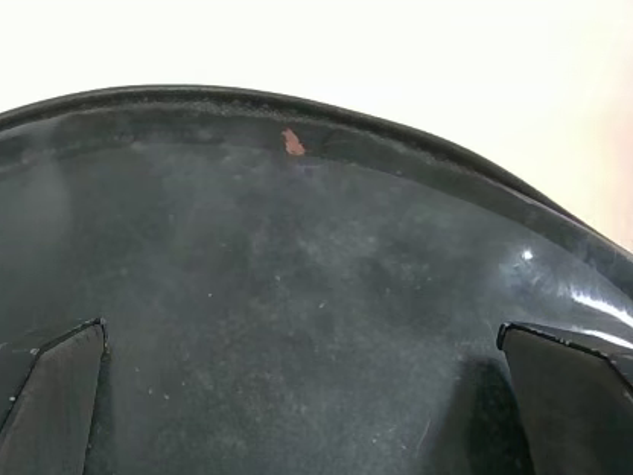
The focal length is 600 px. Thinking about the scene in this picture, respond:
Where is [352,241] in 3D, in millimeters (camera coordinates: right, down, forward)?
(7, 1, 127)

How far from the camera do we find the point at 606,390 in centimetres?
7.6

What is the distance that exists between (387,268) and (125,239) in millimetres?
54

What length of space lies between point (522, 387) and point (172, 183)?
8.1cm

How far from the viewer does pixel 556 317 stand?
11.8cm

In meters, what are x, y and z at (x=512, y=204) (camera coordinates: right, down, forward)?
(0.041, -0.007, 0.133)

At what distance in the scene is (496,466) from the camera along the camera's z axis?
98 mm

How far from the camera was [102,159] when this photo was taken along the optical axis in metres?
0.132

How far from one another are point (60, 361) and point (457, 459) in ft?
0.213

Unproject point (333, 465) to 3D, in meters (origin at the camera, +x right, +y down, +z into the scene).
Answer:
(0.003, 0.037, 0.096)

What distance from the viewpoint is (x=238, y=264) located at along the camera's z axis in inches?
4.74

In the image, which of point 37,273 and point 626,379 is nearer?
point 626,379

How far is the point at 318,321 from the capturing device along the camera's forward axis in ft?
0.373

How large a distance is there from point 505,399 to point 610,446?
33 millimetres

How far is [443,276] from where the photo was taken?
0.122m

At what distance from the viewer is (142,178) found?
131 millimetres

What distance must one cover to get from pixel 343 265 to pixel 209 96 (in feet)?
0.181

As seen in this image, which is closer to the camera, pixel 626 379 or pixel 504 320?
pixel 626 379

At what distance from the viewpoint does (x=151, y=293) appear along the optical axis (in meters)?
0.113
